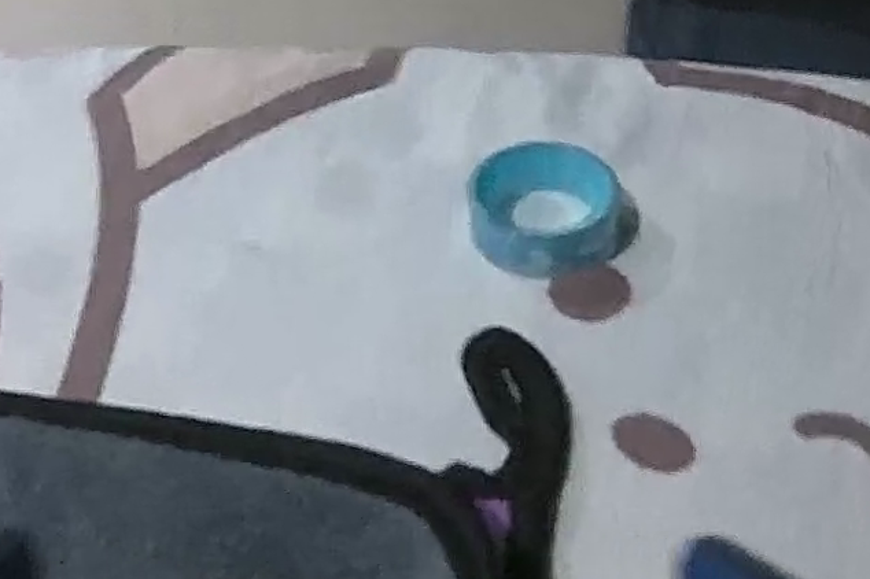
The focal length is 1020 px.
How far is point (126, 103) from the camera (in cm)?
31.0
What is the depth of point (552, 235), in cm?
23.6
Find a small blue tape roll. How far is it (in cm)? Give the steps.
Location: (548, 209)
Opposite edges: (470, 227), (620, 187)
Size in pixels = sqrt((620 - 470)^2 + (227 - 187)^2) = 155 px
Real size ≈ 3.9 cm
Depth = focal length * real size / size in pixels = 1020 * 3.9 / 155 = 25.7 cm
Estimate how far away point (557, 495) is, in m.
0.200
